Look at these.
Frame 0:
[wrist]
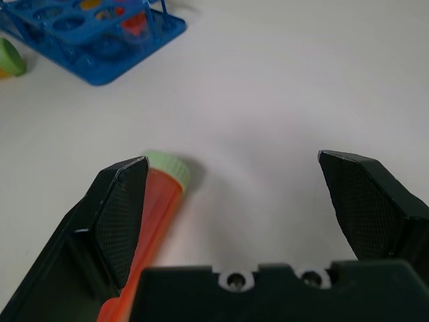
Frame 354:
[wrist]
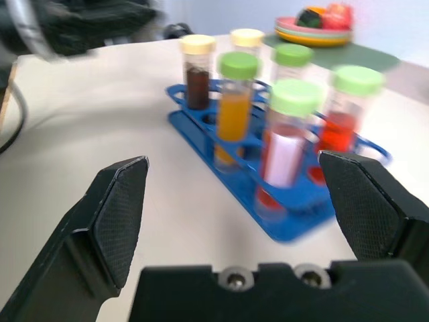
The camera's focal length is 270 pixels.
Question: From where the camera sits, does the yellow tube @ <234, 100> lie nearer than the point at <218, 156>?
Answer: yes

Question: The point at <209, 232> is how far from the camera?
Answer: 21.7 cm

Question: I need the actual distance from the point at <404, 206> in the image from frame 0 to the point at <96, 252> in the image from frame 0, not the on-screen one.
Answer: 7.2 cm

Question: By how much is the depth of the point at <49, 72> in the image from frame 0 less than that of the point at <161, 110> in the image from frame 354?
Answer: 12.0 cm

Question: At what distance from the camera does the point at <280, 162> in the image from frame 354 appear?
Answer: 18.9 cm

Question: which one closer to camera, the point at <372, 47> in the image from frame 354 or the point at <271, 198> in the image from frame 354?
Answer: the point at <271, 198> in the image from frame 354

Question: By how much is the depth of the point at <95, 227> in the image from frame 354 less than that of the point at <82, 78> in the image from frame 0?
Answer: 18.1 cm

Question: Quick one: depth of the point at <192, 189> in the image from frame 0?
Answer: 16.5 cm

